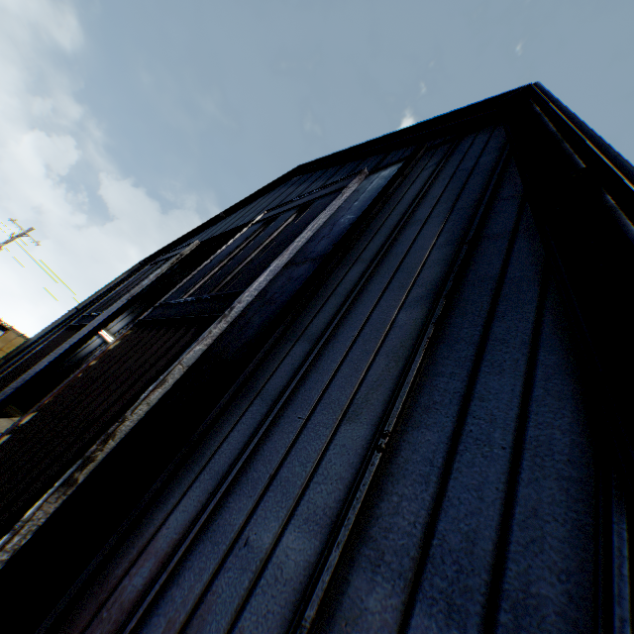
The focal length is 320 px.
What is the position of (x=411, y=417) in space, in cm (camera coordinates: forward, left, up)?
(241, -72, -77)

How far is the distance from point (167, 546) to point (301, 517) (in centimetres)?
130

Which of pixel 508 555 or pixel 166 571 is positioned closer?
pixel 508 555

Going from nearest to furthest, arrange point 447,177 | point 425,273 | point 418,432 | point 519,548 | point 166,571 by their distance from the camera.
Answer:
point 519,548, point 418,432, point 166,571, point 425,273, point 447,177

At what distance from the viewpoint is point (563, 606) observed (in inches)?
53.2

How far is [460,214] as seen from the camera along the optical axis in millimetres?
4512

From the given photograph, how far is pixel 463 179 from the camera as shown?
541 cm

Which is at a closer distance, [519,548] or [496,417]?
[519,548]

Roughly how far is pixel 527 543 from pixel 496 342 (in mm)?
1405

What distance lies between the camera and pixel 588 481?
1617 mm

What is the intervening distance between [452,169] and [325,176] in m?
7.49

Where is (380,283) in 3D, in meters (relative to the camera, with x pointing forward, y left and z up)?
(4.15, -0.84, 0.43)

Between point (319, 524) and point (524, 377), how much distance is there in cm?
173

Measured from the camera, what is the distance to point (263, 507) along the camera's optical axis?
2.47 meters

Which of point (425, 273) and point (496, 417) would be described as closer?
point (496, 417)

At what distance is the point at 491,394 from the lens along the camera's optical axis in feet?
7.32

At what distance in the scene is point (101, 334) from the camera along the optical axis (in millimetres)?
21062

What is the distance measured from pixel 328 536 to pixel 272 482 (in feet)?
2.29

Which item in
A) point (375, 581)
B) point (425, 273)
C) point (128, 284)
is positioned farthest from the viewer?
point (128, 284)

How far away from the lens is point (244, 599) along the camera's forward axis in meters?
2.02

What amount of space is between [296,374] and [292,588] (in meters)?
1.92

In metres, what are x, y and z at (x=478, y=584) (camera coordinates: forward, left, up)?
(1.53, -0.78, -1.30)

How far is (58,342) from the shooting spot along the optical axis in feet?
44.7
